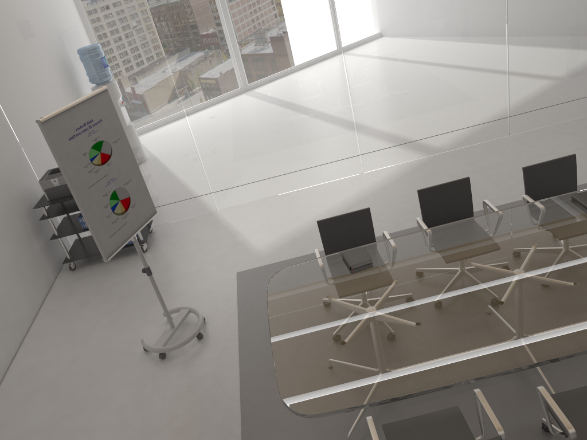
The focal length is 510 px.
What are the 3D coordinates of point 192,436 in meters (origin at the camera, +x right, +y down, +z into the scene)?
(-0.68, 1.45, 3.40)

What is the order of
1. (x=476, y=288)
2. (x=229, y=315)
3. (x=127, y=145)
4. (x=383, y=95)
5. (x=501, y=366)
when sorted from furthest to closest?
1. (x=383, y=95)
2. (x=229, y=315)
3. (x=127, y=145)
4. (x=476, y=288)
5. (x=501, y=366)

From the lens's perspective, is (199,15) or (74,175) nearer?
(74,175)

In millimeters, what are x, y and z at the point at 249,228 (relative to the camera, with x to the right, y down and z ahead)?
(-503, 94, 5758)

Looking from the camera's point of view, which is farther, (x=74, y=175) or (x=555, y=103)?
(x=555, y=103)

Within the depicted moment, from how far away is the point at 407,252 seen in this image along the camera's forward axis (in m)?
3.42

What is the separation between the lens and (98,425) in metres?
3.67

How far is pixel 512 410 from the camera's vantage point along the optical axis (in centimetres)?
303

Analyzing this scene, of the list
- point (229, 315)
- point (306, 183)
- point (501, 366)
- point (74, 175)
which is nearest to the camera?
point (501, 366)

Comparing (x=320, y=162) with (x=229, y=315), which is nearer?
(x=229, y=315)

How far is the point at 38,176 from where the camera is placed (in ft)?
19.3

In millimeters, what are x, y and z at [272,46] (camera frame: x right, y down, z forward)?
(-233, -1883, 5519)

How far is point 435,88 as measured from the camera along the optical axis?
5947 mm

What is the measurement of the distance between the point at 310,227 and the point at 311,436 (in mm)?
2620

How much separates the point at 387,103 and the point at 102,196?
362 centimetres

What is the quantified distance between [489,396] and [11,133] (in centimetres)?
536

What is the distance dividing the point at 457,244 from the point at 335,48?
10.2 feet

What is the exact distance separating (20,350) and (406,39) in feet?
16.6

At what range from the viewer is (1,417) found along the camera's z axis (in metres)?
3.98

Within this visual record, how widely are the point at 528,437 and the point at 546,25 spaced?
4.74 meters

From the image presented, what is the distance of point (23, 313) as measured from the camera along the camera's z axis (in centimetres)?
495

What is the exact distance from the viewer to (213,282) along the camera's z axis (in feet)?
16.3

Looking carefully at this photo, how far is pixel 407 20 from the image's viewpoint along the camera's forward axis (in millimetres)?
5557
